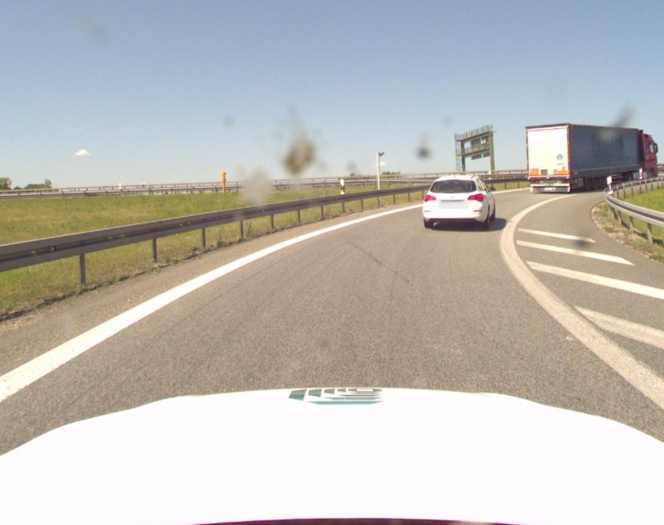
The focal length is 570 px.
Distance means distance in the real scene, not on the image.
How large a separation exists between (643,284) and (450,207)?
6898 mm

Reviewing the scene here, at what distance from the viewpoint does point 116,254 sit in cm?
1150

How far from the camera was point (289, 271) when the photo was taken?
8.94 metres

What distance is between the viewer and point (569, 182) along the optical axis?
32.7 meters

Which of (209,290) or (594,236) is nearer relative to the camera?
(209,290)

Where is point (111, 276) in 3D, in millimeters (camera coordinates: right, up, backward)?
(-3320, -190, -8638)

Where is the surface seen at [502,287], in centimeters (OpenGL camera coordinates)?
(232, -30, -791)

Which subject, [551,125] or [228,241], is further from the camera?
[551,125]

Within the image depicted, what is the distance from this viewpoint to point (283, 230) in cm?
1534

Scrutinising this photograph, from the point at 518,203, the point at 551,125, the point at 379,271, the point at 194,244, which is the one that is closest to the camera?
the point at 379,271

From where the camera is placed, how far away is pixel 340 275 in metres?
8.78

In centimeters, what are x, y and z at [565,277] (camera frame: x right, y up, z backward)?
(345, -19, -858)

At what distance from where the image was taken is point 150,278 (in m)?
8.57

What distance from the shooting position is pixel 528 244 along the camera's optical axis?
1229cm

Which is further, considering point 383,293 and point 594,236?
point 594,236

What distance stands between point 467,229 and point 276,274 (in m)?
8.27

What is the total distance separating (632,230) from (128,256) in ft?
40.0

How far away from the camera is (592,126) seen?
3395 centimetres

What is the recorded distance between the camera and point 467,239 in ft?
43.7

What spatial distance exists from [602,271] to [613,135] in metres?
32.7

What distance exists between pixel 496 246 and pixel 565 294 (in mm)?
4781

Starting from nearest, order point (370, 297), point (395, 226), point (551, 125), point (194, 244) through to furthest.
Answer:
point (370, 297) → point (194, 244) → point (395, 226) → point (551, 125)

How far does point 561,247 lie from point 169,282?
26.1ft
